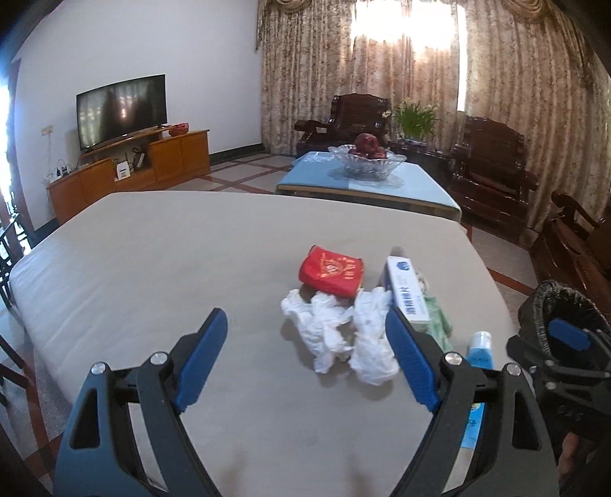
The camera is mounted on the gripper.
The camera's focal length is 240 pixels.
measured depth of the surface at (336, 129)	2619 millimeters
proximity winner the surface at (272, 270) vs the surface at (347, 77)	the surface at (272, 270)
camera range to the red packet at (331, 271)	306 millimeters
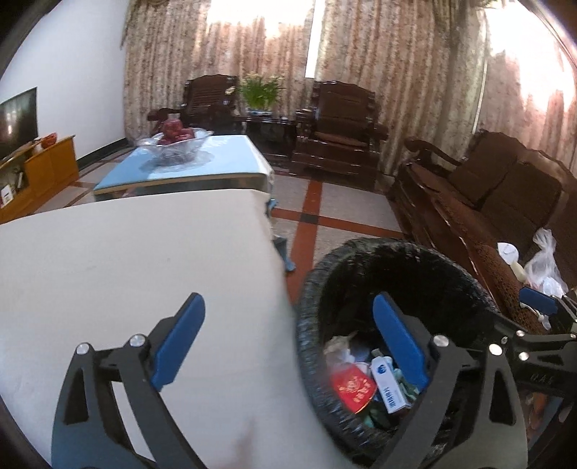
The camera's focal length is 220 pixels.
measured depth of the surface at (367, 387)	282 millimeters
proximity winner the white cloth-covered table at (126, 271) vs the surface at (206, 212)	the white cloth-covered table at (126, 271)
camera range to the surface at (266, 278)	296 millimeters
